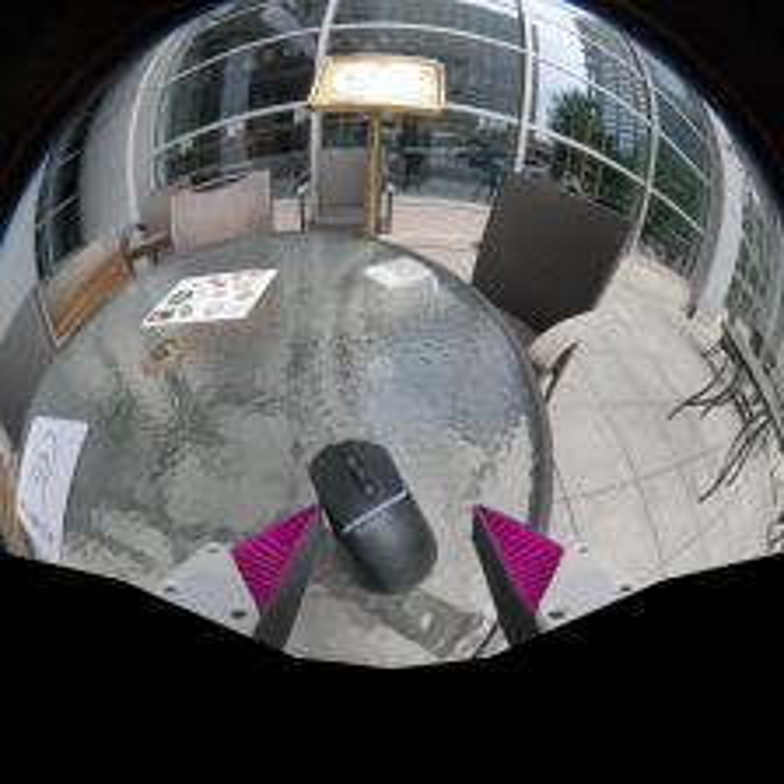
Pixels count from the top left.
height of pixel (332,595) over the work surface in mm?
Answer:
Its height is 0 millimeters.
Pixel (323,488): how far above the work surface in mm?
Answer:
Its height is 32 millimeters.
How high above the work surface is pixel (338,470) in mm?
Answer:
It's 34 millimeters up.
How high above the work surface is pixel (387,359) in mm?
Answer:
It's 0 millimeters up.
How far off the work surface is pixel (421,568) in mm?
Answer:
Its height is 24 millimeters.
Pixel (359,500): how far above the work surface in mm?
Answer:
It's 42 millimeters up.
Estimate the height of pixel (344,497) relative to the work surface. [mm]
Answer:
It's 39 millimeters up.
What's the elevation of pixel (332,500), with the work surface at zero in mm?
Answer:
It's 36 millimeters up.
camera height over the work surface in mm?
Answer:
It's 225 millimeters up.
